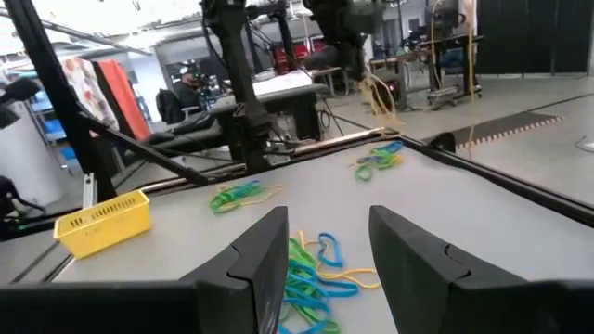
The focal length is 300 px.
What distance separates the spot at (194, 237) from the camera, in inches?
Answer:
About 19.9 inches.
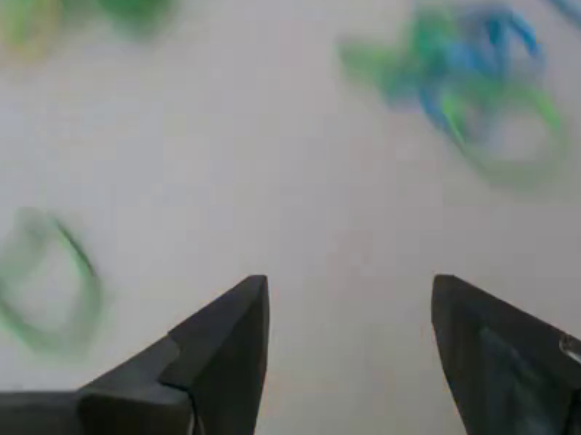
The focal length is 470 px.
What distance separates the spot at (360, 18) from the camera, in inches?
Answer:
About 10.6 inches.
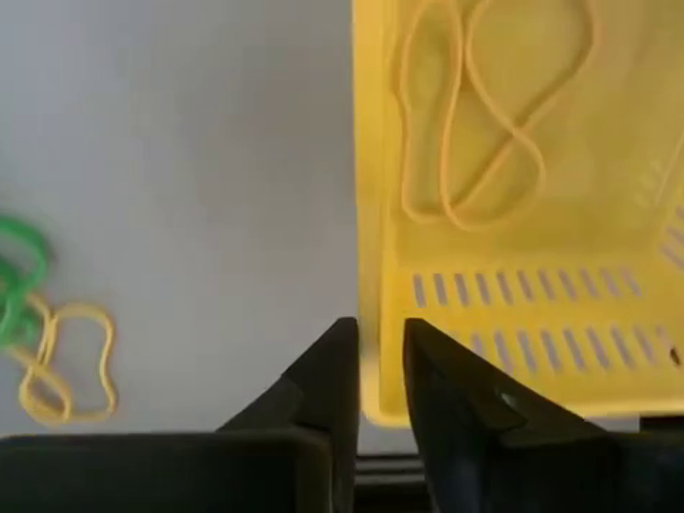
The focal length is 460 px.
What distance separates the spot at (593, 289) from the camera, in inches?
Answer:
About 5.9 inches.
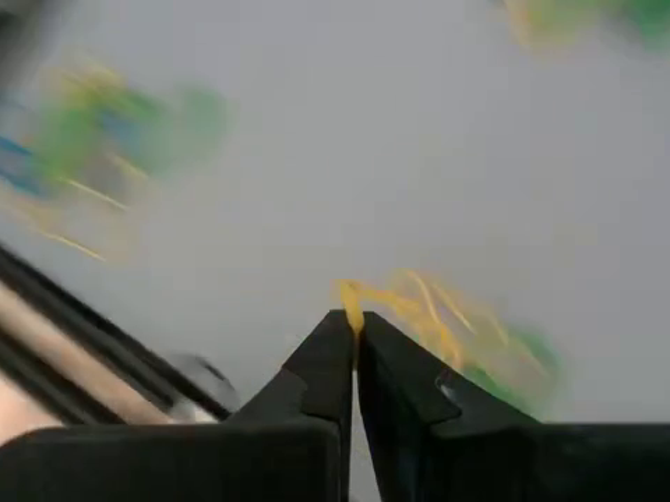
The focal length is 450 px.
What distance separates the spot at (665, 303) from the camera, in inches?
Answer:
About 11.7 inches.
